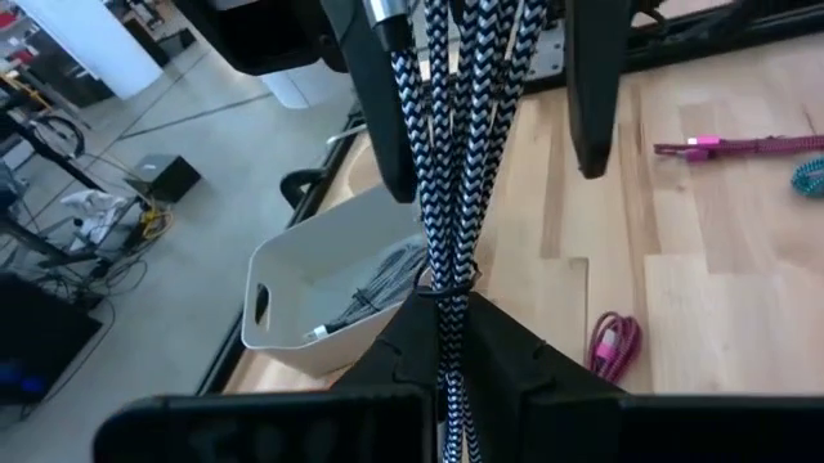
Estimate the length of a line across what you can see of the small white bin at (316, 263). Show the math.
True size ~ 18.2 cm
Edges: (288, 365), (364, 193)
Size in pixels = sqrt((364 - 288)**2 + (365 - 193)**2) = 188 px
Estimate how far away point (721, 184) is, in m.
0.360
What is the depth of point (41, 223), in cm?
312.6
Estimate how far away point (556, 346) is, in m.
0.328
